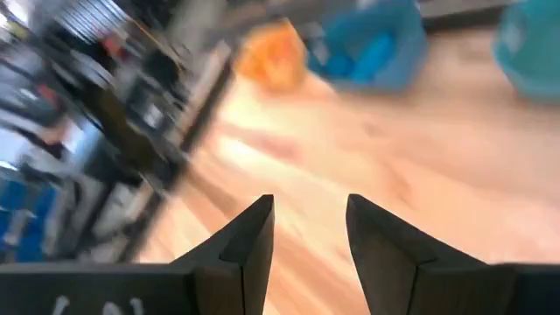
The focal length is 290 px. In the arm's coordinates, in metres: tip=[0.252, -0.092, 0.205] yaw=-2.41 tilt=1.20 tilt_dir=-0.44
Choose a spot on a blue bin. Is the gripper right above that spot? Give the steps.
Blue bin: pixel (528, 43)
Going straight down, the gripper lands at: (482, 299)
Error right in the image ≈ 0.124 m
Error up in the image ≈ 0.191 m
Image right, in the arm's axes = (cos(yaw), sin(yaw)) = (cos(-2.41), sin(-2.41)) = (-0.744, -0.668)
Image up, in the arm's axes = (-sin(yaw), cos(yaw)) = (0.668, -0.744)
Move = error right × image right + error up × image up = 0.124 × (-0.744, -0.668) + 0.191 × (0.668, -0.744) = (0.035, -0.225) m
New position = tip + move = (0.252, -0.092) + (0.035, -0.225) = (0.287, -0.317) m
Distance to move = √(0.035² + (-0.225)²) = 0.228 m
Lined up (within 0.02 m)? 0.228 ≥ 0.02, so no
